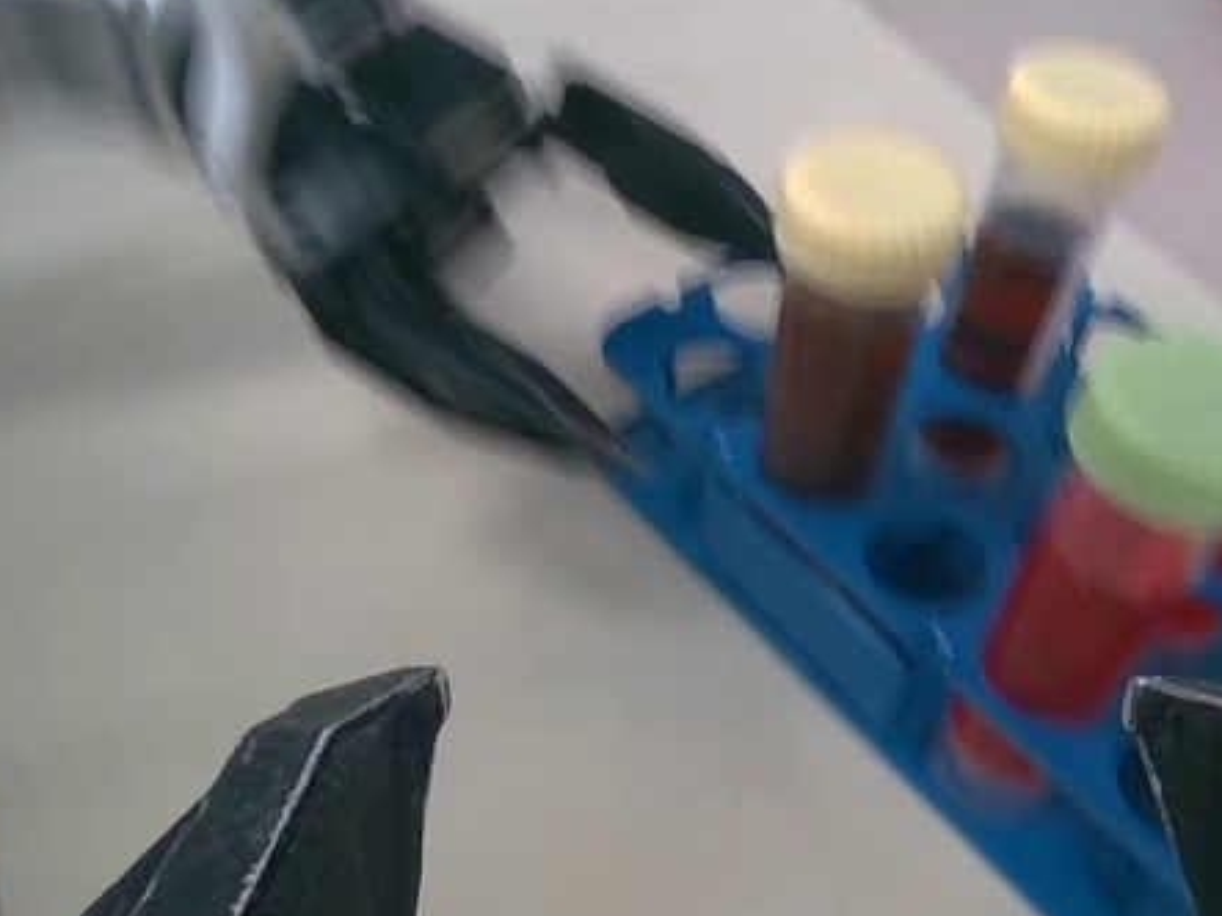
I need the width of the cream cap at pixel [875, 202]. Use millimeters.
34 millimeters.

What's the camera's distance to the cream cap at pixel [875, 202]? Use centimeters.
19.7 centimeters.

